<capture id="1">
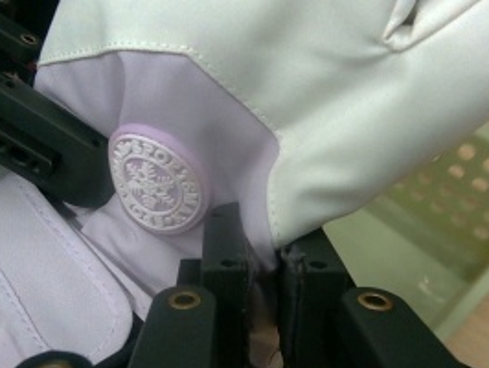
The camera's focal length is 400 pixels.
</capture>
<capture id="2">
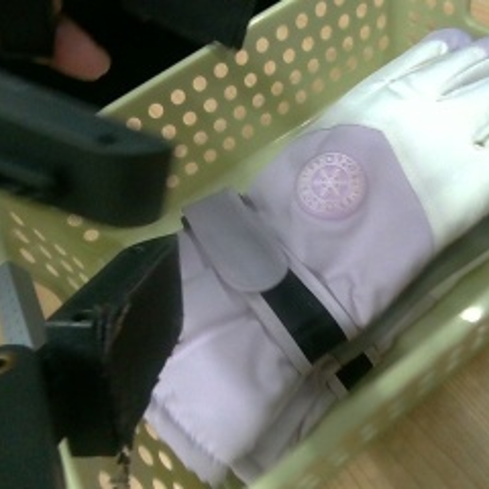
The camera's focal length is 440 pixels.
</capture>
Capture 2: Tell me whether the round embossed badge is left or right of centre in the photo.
Right

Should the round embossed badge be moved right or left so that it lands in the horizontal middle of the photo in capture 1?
Right

